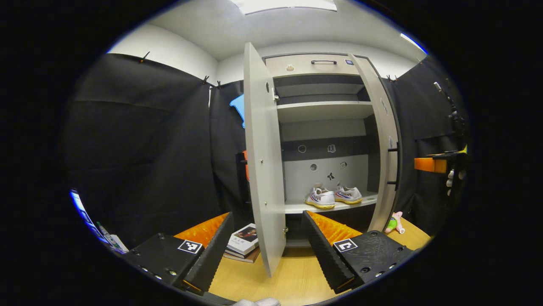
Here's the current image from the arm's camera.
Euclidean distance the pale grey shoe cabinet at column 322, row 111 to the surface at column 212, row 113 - 0.86 metres.
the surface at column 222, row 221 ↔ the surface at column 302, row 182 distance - 0.61 metres.
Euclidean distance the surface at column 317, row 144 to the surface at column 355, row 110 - 0.28 metres.
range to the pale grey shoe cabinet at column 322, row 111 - 0.52 metres.
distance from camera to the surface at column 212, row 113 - 1.00 metres.
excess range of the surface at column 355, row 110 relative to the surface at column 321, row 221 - 0.37 metres.
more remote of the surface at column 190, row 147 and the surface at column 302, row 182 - The surface at column 190, row 147.
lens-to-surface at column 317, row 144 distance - 0.67 metres.
